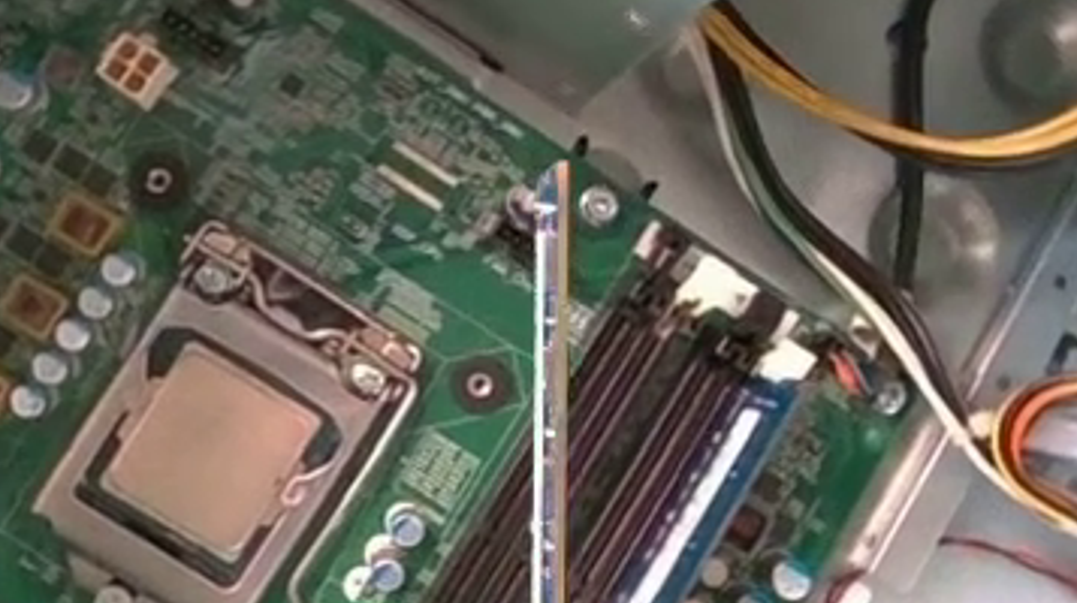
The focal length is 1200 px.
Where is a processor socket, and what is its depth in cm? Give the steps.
Position in the image: (260, 390)
Opposite edges: (136, 593), (322, 290)
Size in pixels = sqrt((322 - 136)^2 + (593 - 290)^2) = 356 px
Physical size: about 6.7 cm
Depth = focal length * physical size / size in pixels = 1200 * 6.7 / 356 = 22.6 cm
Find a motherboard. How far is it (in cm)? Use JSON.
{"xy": [34, 480], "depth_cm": 22.8}
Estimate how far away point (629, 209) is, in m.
0.25
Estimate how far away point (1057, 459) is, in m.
0.22
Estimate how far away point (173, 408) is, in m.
0.23
